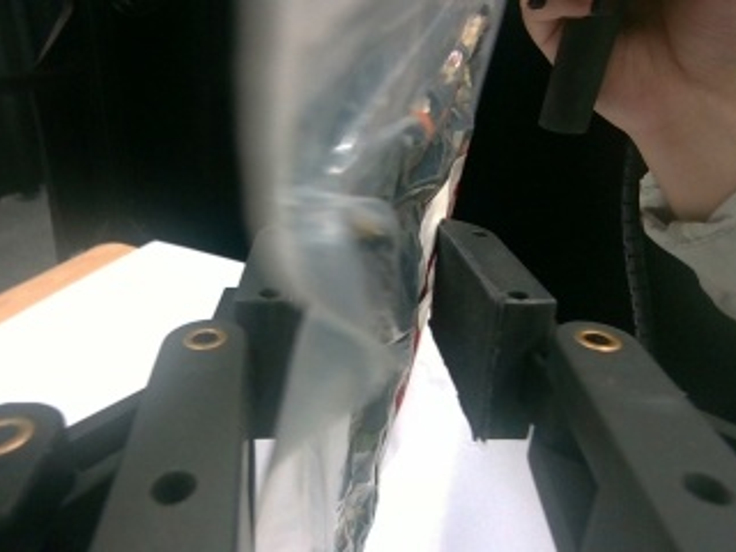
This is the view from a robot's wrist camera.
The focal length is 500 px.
depth of the bag located at [357, 173]: 93 mm
distance camera to the spot at [106, 77]: 1196 mm
measured depth of the spot at [410, 477]: 333 mm
additional distance the spot at [70, 152] beyond the spot at [382, 63]: 1181 mm
the spot at [504, 267] or the spot at [116, 21] in front: The spot at [504, 267]
measured depth of the spot at [132, 111]: 1262 mm
